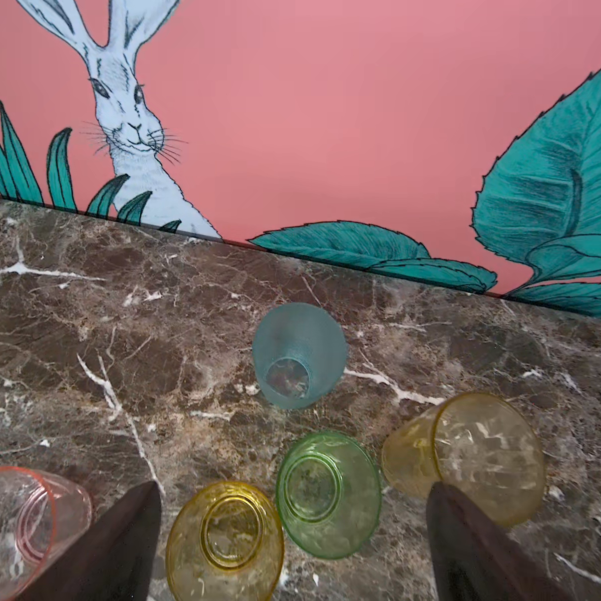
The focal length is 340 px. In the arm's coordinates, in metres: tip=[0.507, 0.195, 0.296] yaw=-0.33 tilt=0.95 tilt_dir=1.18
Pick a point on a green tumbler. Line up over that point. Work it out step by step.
Green tumbler: pixel (330, 485)
Going straight down, the gripper lands at: (266, 501)
Gap right in the picture ≈ 0.067 m
Gap up in the picture ≈ 0.014 m
Picture right, in the arm's axes = (cos(yaw), sin(yaw)) = (cos(-0.33), sin(-0.33)) = (0.946, -0.324)
Picture up, in the arm's axes = (-sin(yaw), cos(yaw)) = (0.324, 0.946)
Move = gap right × picture right + gap up × picture up = 0.067 × (0.946, -0.324) + 0.014 × (0.324, 0.946) = (0.068, -0.008) m
New position = tip + move = (0.507, 0.195) + (0.068, -0.008) = (0.575, 0.187) m
Length of the move = √(0.068² + (-0.008)²) = 0.068 m
Lined up already (within 0.02 m)? 0.068 ≥ 0.02, so no
